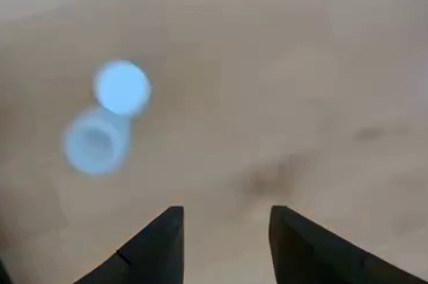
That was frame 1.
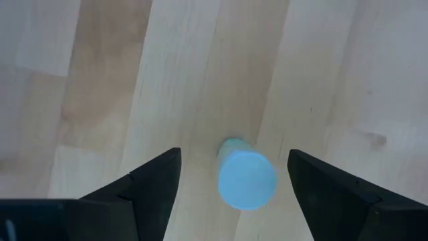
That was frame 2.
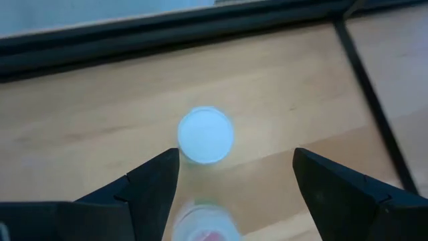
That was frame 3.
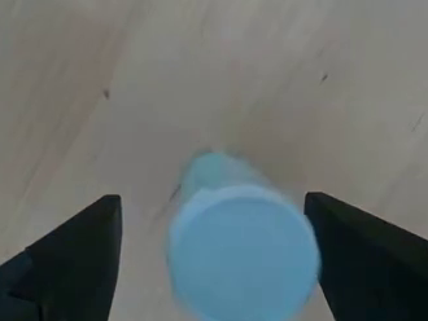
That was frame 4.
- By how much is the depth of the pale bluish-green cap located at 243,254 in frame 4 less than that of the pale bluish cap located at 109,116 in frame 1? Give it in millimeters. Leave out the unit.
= 127
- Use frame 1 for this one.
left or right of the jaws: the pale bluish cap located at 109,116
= left
